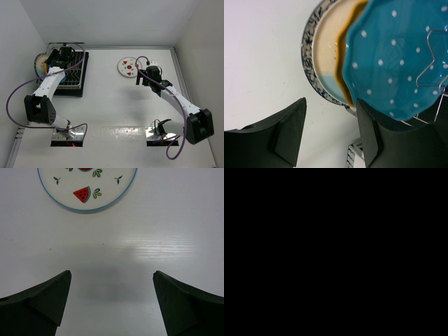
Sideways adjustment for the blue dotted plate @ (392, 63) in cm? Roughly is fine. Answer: right: 9 cm
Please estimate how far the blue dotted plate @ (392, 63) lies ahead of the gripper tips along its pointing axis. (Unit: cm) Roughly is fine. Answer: 7 cm
